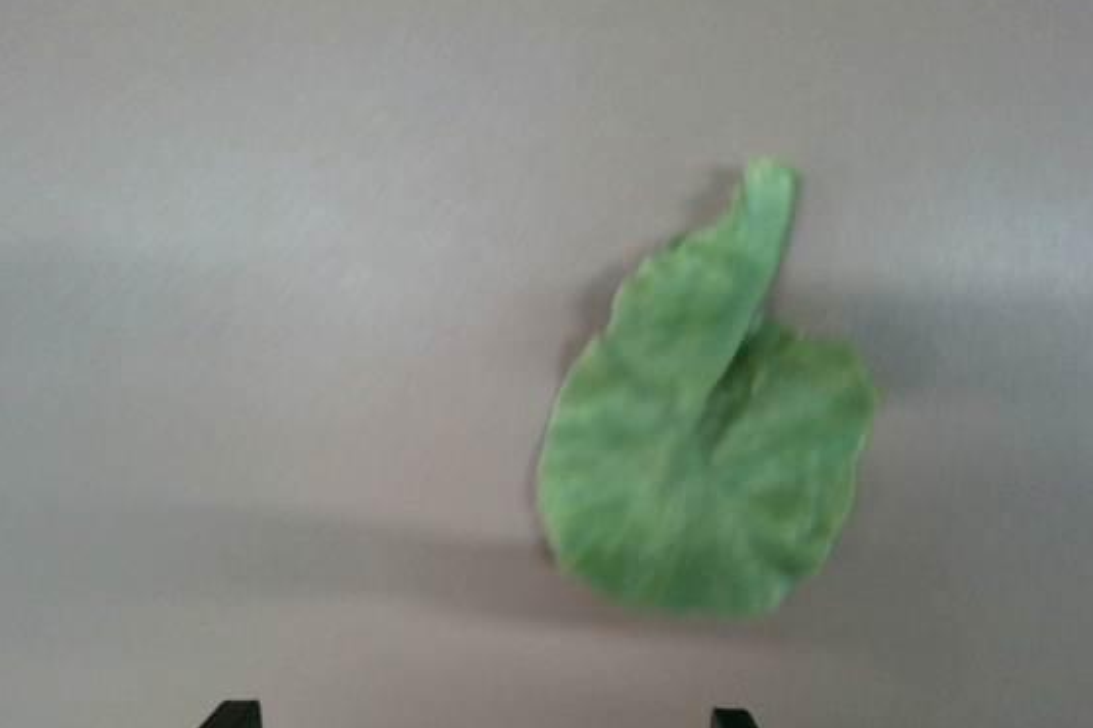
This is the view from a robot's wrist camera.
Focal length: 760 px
What's the grasp width for the crinkled green lettuce? (in cm) Answer in JSON. Answer: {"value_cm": 9.5}
Before I go further, how long is the crinkled green lettuce? (in cm) Answer in JSON. Answer: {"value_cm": 15.0}
